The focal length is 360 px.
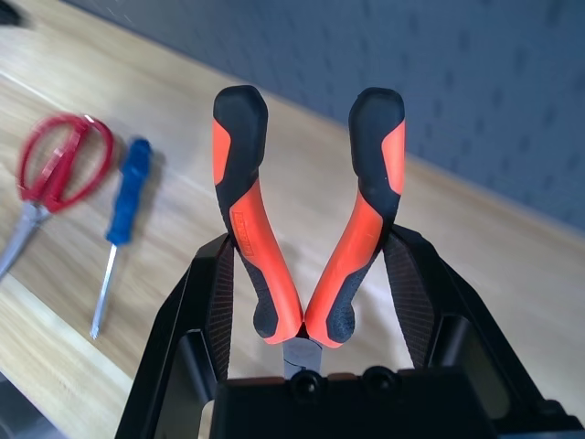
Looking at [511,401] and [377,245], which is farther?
[377,245]

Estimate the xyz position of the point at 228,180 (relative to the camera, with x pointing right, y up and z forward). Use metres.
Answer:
(-0.018, 0.012, 0.112)

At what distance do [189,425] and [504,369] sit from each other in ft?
0.23

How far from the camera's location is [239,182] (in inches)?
4.42

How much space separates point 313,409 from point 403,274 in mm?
59

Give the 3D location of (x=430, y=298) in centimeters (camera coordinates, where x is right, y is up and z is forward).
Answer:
(3.5, -1.9, 8.8)

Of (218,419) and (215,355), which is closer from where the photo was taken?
(218,419)

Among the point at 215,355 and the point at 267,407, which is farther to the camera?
the point at 215,355

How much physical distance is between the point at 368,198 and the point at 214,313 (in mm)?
59

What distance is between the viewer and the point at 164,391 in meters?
0.07

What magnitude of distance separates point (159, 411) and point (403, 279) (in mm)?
75

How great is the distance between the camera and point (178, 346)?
0.08 metres

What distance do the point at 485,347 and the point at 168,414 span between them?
6.7cm

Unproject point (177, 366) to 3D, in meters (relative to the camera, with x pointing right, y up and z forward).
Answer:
(-0.024, -0.032, 0.079)

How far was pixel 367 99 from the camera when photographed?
0.335 feet

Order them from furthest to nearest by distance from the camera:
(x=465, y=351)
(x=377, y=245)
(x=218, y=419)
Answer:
(x=377, y=245), (x=465, y=351), (x=218, y=419)

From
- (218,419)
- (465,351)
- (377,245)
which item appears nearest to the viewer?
(218,419)

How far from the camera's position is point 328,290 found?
0.13 metres

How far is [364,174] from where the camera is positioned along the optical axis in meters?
0.11

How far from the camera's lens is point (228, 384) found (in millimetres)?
66

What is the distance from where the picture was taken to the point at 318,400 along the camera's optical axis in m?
0.06

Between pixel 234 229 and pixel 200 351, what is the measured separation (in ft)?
0.14

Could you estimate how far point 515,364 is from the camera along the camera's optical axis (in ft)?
0.24
